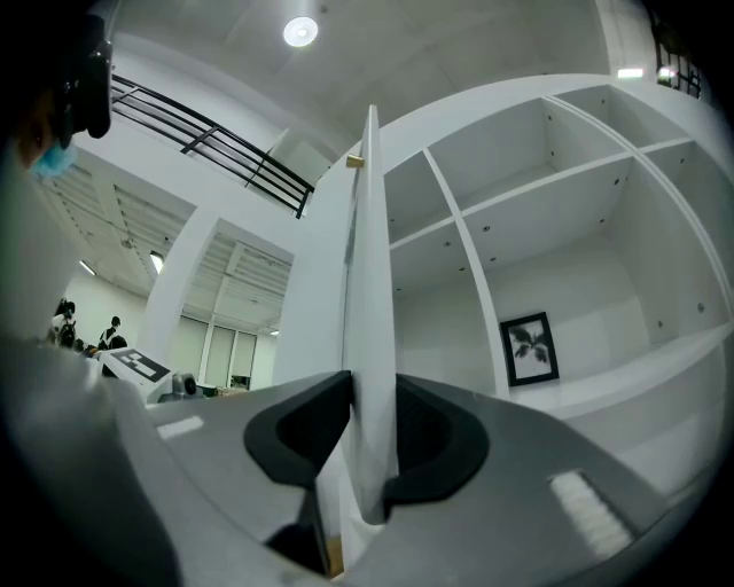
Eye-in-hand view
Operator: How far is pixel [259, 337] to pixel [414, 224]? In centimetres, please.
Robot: Roughly 680 centimetres in a straight line.
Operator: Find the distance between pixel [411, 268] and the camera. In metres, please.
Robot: Maybe 0.42 metres.
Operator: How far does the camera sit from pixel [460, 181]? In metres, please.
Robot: 0.49 metres.
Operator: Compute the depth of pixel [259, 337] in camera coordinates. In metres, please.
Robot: Looks like 5.60 metres.
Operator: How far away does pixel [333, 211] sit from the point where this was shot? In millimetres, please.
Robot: Looks like 1303 millimetres.
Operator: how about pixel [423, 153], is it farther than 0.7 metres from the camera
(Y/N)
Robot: N
